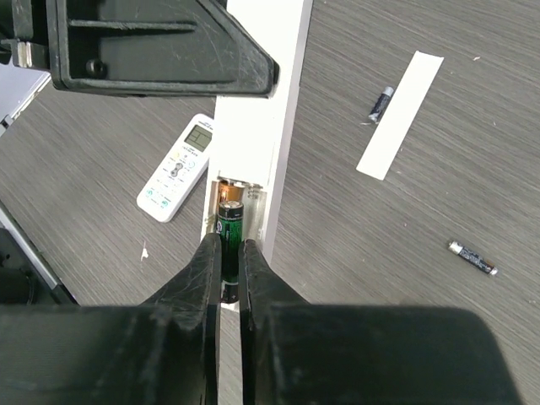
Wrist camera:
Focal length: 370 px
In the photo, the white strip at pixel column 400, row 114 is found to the right of the gripper.
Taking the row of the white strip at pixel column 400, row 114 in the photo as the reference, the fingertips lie below it.
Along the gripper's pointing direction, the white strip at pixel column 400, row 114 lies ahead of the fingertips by 23.4cm.
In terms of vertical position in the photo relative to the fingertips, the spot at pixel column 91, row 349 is further down.
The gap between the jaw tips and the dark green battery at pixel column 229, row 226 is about 1.3cm.
